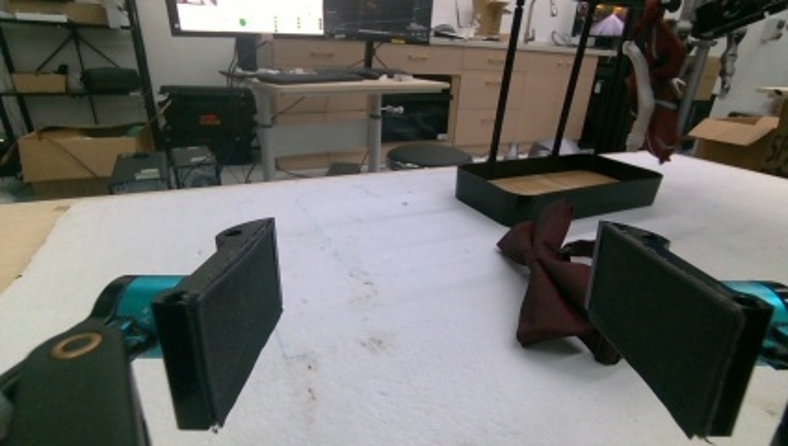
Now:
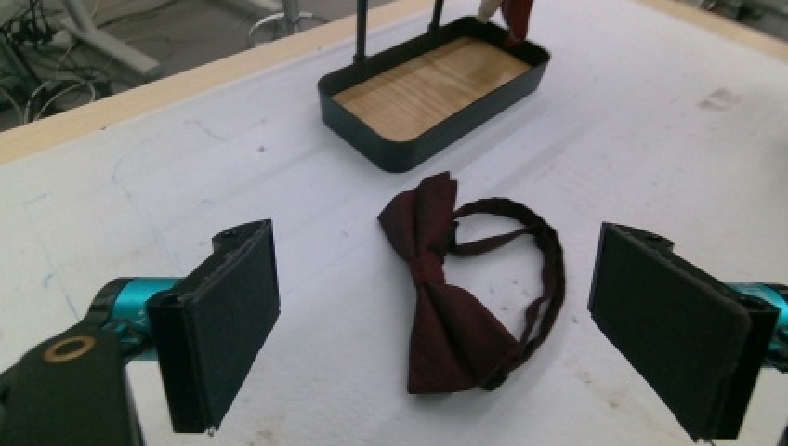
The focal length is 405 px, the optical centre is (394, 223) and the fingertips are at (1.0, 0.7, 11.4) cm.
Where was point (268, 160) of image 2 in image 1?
[408, 209]
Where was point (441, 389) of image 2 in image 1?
[552, 335]
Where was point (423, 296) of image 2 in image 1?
[536, 267]
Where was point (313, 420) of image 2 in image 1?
[420, 344]
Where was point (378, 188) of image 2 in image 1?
[497, 233]
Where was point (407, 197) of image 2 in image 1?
[526, 224]
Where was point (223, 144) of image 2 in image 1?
[377, 198]
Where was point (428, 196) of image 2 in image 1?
[546, 213]
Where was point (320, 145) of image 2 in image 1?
[452, 208]
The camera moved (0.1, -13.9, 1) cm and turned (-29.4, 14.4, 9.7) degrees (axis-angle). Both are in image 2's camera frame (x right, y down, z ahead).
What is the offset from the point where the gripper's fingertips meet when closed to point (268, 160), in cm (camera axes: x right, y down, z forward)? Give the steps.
Same point in image 1: (408, 209)
Lens distortion: small
Without the rotation = (408, 209) rotated by (29.4, -14.4, -9.7) degrees = (273, -21)
Parallax in y = -21 - 160 = -181 px
Pixels from centre = -21 - 223 = -244 px
Depth = (focal length * move down - pixels from centre * move ahead) / parallax = (405 * (-13.9) - (-244) * 1) / (-181) = (-5629.5 - (-244)) / (-181) = -5385.5 / (-181) = 29.8 cm
Right of the camera = (x - centre x) * depth / focal length = (268 - 394) * 29.8 / 405 = -9.3 cm
Down from the camera = (y - centre y) * depth / focal length = (160 - 223) * 29.8 / 405 = -4.6 cm
From the fingertips = (right, down, depth) - fingertips = (-9.3, -4.6, 29.8) - (1.0, 0.7, 11.4) = (-10.3, -5.3, 18.4) cm
Between the fingers? no
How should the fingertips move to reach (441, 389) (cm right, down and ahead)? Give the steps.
Same point in image 1: (552, 335)
Lens distortion: small
Without the rotation = (552, 335) rotated by (29.4, -14.4, -9.7) degrees = (440, 103)
Parallax in y = 103 - 389 = -286 px
Pixels from centre = 103 - 223 = -120 px
Depth = (focal length * move down - pixels from centre * move ahead) / parallax = (405 * (-13.9) - (-120) * 1) / (-286) = (-5629.5 - (-120)) / (-286) = -5509.5 / (-286) = 19.3 cm
Right of the camera = (x - centre x) * depth / focal length = (441 - 394) * 19.3 / 405 = 2.2 cm
Down from the camera = (y - centre y) * depth / focal length = (389 - 223) * 19.3 / 405 = 7.9 cm
From the fingertips = (right, down, depth) - fingertips = (2.2, 7.9, 19.3) - (1.0, 0.7, 11.4) = (1.2, 7.2, 7.9) cm
Between the fingers? no
